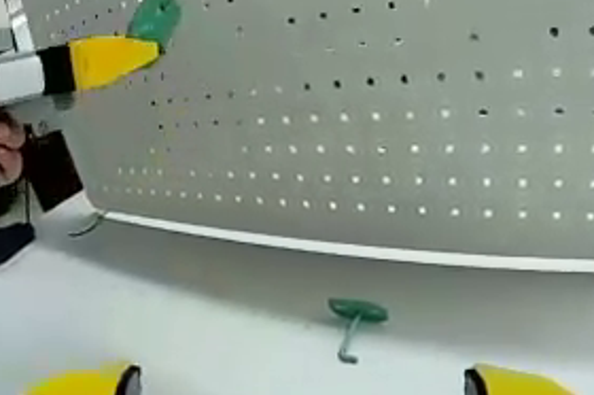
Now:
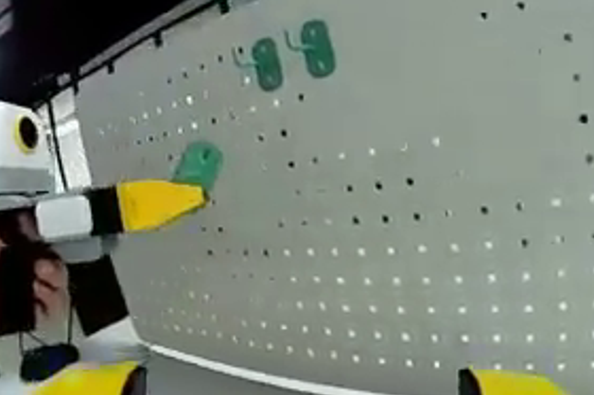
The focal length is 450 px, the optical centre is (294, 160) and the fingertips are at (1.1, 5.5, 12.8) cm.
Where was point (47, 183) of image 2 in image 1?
[2, 44]
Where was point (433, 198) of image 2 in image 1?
[388, 61]
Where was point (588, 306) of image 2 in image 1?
[549, 186]
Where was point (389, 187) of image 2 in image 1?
[341, 48]
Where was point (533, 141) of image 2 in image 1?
[494, 8]
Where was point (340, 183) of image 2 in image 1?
[291, 42]
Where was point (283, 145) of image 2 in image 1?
out of view
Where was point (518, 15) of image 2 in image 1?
out of view
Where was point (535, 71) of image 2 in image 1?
out of view
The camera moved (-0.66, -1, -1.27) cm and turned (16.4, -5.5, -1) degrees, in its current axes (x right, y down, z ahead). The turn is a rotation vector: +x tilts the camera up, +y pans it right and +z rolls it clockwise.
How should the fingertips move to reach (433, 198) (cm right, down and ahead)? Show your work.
In image 1: (388, 61)
Lens distortion: small
Without the rotation = (388, 61) rotated by (-16.4, 5.5, 1) degrees = (433, 193)
Parallax in y = 193 - 198 = -5 px, too small to triangulate
Estimated depth ≈ 31.3 cm
Right of the camera ≈ 10.1 cm
Down from the camera ≈ 2.7 cm
From the fingertips = (right, down, depth) - fingertips = (10.1, 2.7, 31.3) - (1.1, 5.5, 12.8) = (9.0, -2.8, 18.5) cm
Is that point where the fingertips would close? no
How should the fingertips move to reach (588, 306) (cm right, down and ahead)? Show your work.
In image 1: (549, 186)
Lens distortion: too large to triangulate
Estimated depth ≈ 25.5 cm
Right of the camera ≈ 20.7 cm
Down from the camera ≈ 10.3 cm
From the fingertips = (right, down, depth) - fingertips = (20.7, 10.3, 25.5) - (1.1, 5.5, 12.8) = (19.6, 4.8, 12.7) cm
Is that point where the fingertips would close? no
